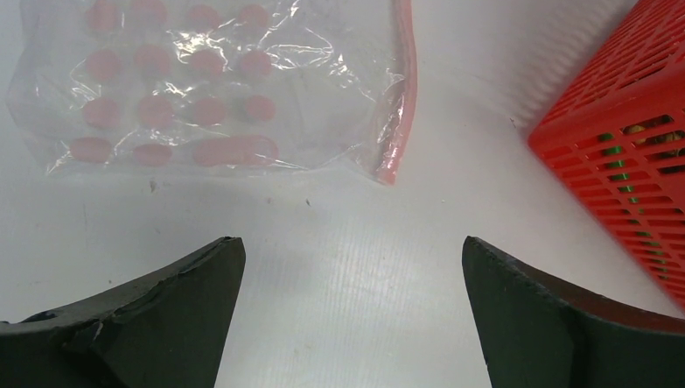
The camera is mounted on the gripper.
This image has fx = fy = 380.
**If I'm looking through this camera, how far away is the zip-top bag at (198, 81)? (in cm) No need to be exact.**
Close to 35 cm.

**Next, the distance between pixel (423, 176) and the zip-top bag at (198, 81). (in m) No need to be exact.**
They're about 0.23 m apart.

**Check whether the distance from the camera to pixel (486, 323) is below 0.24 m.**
Yes.

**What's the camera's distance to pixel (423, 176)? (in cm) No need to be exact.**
The camera is 38 cm from pixel (423, 176).

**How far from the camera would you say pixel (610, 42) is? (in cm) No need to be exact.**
It's about 42 cm away.

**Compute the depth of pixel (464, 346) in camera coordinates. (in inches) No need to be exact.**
It's roughly 15 in from the lens.

